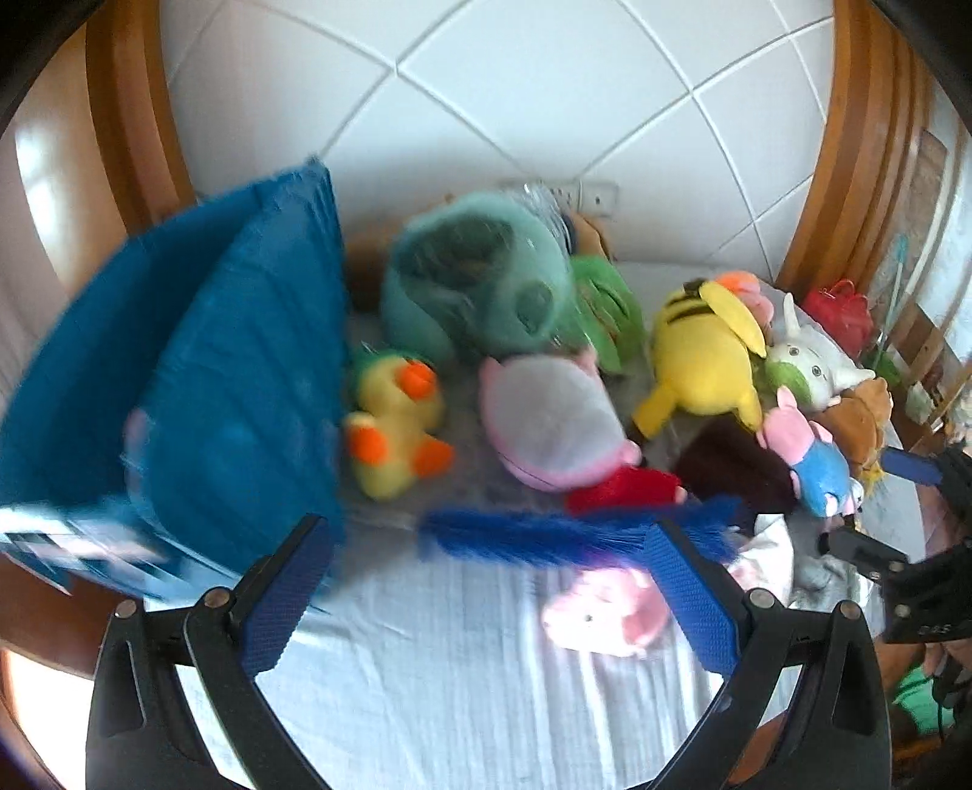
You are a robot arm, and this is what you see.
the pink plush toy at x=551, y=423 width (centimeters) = 13
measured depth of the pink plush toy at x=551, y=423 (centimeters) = 37
